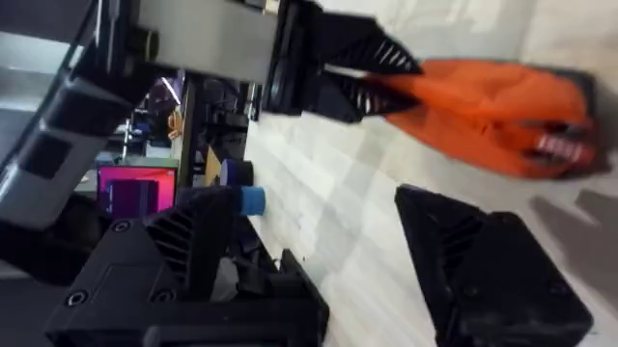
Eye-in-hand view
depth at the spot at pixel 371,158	19 in
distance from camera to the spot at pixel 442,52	15 in
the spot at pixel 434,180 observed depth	15 in
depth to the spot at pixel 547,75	9 in
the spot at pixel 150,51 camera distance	10 in
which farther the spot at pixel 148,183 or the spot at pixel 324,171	the spot at pixel 148,183
